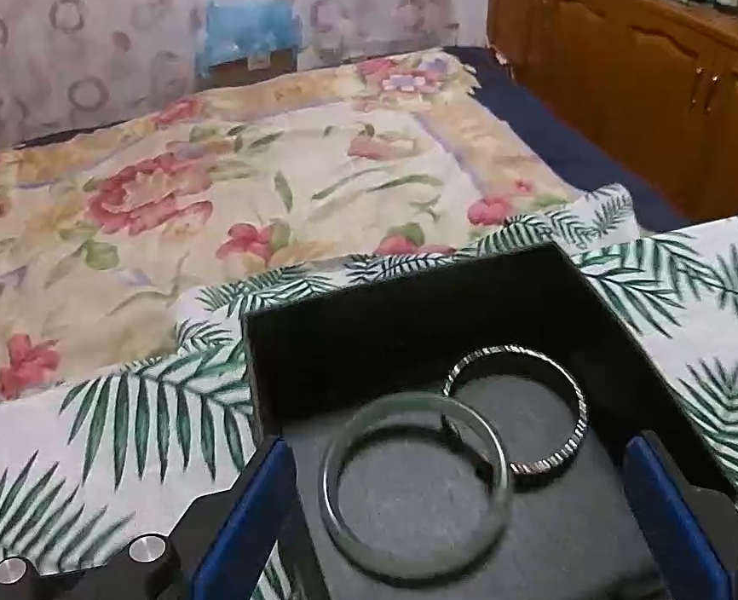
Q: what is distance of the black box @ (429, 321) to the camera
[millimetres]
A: 207 millimetres.
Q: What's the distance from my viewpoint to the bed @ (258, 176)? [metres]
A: 0.929 metres.
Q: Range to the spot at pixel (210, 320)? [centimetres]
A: 54.6 centimetres.
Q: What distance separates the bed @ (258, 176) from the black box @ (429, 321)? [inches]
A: 31.2 inches.
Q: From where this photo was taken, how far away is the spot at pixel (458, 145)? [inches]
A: 38.0 inches.
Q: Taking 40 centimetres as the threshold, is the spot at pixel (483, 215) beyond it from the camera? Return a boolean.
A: True
